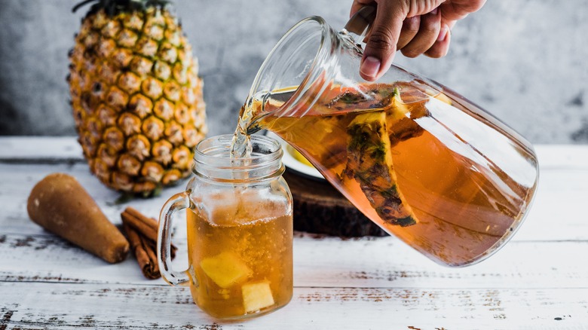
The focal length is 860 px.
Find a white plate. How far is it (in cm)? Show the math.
Pixel: (293, 160)
Opposite edges: (265, 132), (323, 179)
Size in the image = √((323 - 265)² + (179 - 132)²) = 75 px
True size ≈ 6.9 cm
Distance from the camera = focal length × true size / size in the image = 860 × 6.9 / 75 = 79.1 cm
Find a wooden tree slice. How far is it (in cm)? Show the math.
Pixel: (326, 209)
Opposite edges: (283, 176), (386, 235)
Size in the image = √((386 - 283)² + (235 - 176)²) = 119 px
True size ≈ 10.5 cm
Distance from the camera = focal length × true size / size in the image = 860 × 10.5 / 119 = 75.9 cm
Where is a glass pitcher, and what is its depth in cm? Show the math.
Pixel: (396, 143)
Opposite edges: (267, 57), (518, 224)
Size in the image = √((518 - 267)² + (224 - 57)²) = 301 px
True size ≈ 21.4 cm
Distance from the camera = focal length × true size / size in the image = 860 × 21.4 / 301 = 61.1 cm
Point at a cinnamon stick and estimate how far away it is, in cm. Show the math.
Pixel: (143, 241)
Opposite edges: (130, 207), (158, 277)
Size in the image = √((158 - 130)² + (277 - 207)²) = 75 px
True size ≈ 6.5 cm
Distance from the camera = focal length × true size / size in the image = 860 × 6.5 / 75 = 74.5 cm
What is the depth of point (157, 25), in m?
0.814
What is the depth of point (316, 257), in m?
0.732
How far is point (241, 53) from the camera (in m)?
1.002
